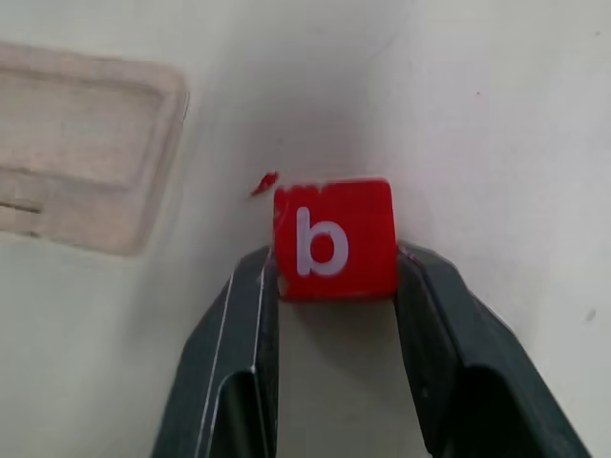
please estimate depth for the spot at (264, 303)
[centimetres] Roughly is fine. -> 7
please estimate depth for the spot at (537, 301)
[centimetres] Roughly is fine. -> 10
please estimate depth for the spot at (139, 81)
[centimetres] Roughly is fine. -> 12
please estimate depth for the spot at (366, 409)
[centimetres] Roughly is fine. -> 9
please estimate depth for the spot at (517, 250)
[centimetres] Roughly is fine. -> 10
please estimate depth for the spot at (139, 259)
[centimetres] Roughly is fine. -> 11
How far does the camera sit from the spot at (533, 197) in centimetres? Roughly is fine. -> 10
